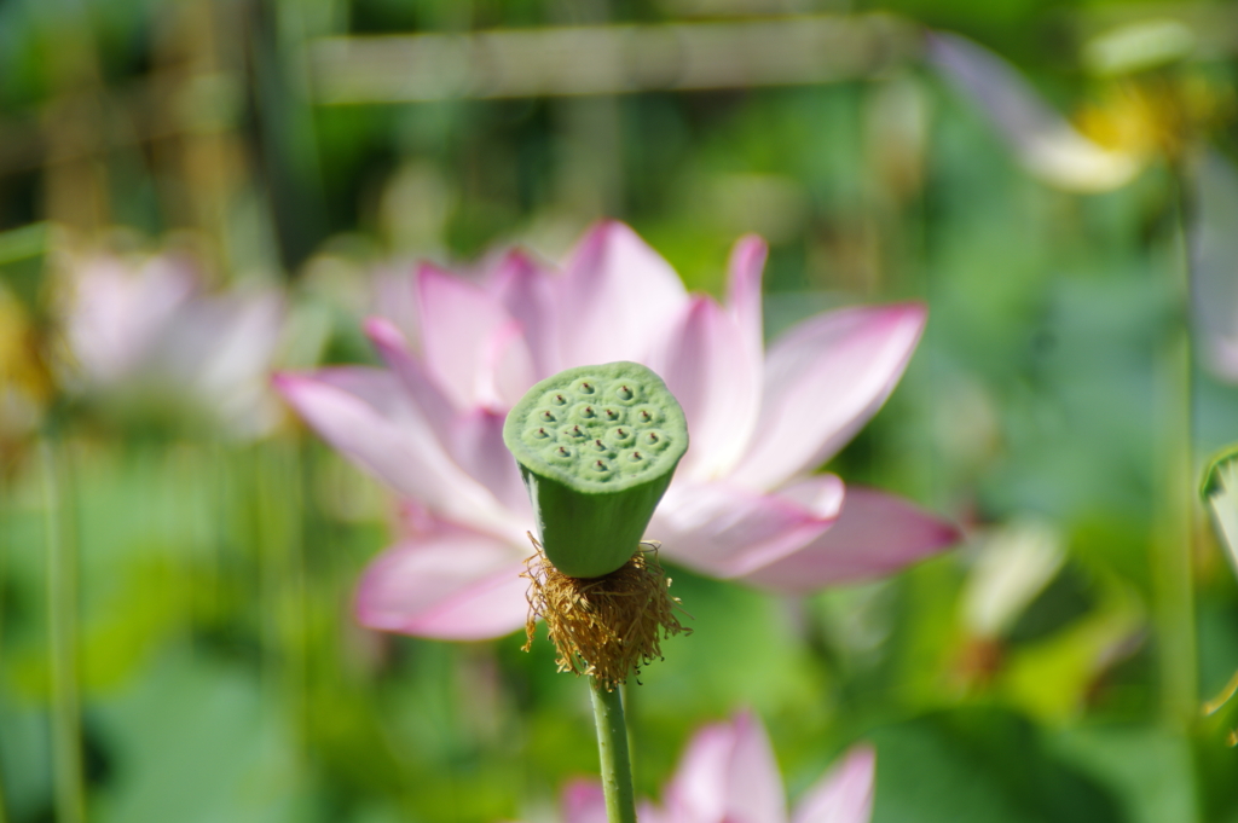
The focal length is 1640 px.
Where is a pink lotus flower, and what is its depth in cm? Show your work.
Position in the image: (707, 376)
Edges: (320, 430), (871, 416)
Apparent span = √((871 − 320)² + (430 − 416)²) = 551 px
Actual span ≈ 20.0 cm
Distance from the camera = focal length × actual span / apparent span = 1640 × 20.0 / 551 = 59.5 cm
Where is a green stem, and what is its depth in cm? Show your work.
Position in the image: (1178, 496)
Edges: (1173, 723), (1178, 168)
Apparent span = √((1178 − 1173)² + (723 − 168)²) = 555 px
Actual span ≈ 27.2 cm
Distance from the camera = focal length × actual span / apparent span = 1640 × 27.2 / 555 = 80.4 cm
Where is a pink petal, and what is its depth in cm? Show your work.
Position in the image: (389, 441)
Edges: (279, 374), (518, 532)
Apparent span = √((518 − 279)² + (532 − 374)²) = 287 px
Actual span ≈ 10.5 cm
Distance from the camera = focal length × actual span / apparent span = 1640 × 10.5 / 287 = 60.0 cm
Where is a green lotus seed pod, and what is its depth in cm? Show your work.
Position in the image: (597, 461)
Edges: (577, 574), (612, 364)
Apparent span = √((612 − 577)² + (574 − 364)²) = 213 px
Actual span ≈ 5.6 cm
Distance from the camera = focal length × actual span / apparent span = 1640 × 5.6 / 213 = 43.1 cm
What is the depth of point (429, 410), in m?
0.598
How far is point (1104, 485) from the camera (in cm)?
107.8
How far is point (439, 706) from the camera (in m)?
1.125
